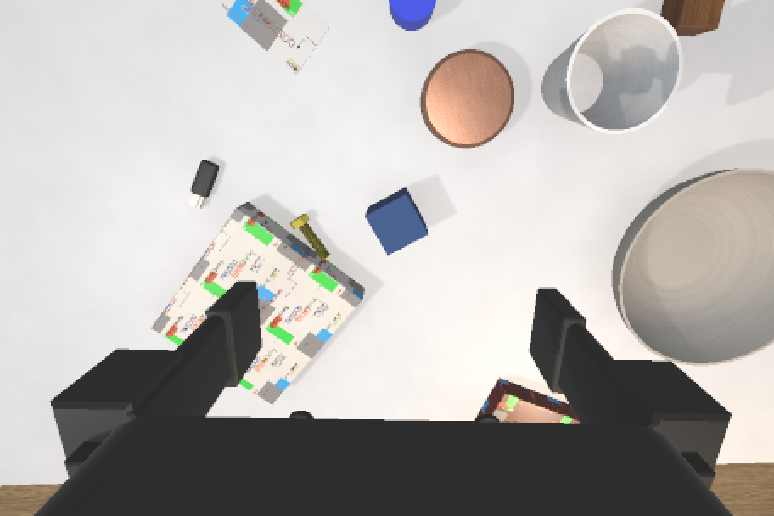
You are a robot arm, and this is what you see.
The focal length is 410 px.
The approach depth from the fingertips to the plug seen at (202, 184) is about 28 centimetres.
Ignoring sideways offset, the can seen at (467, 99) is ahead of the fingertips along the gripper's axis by 26 centimetres.
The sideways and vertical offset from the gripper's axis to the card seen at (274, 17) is 12 centimetres left and 16 centimetres up.
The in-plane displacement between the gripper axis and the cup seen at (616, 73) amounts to 20 centimetres right and 11 centimetres up.
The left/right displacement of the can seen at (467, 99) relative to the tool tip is 6 centimetres right.
